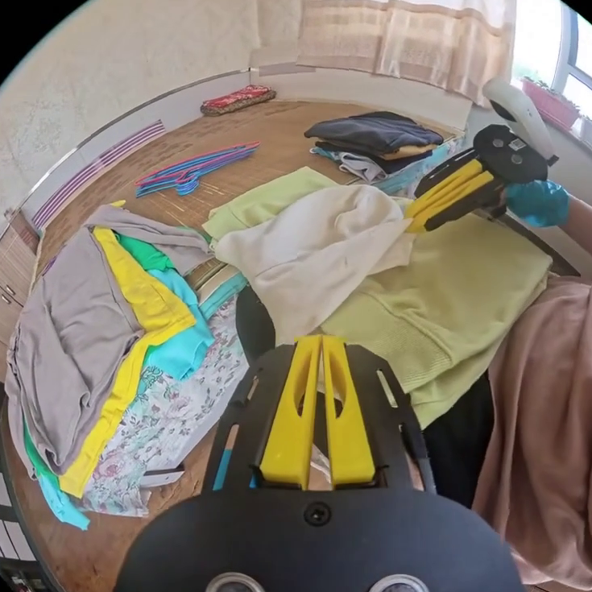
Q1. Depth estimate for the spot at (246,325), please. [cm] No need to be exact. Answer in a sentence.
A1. It's 37 cm away.

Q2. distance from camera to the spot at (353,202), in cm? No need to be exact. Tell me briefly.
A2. Depth: 37 cm.

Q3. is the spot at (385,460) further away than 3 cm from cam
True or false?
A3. true

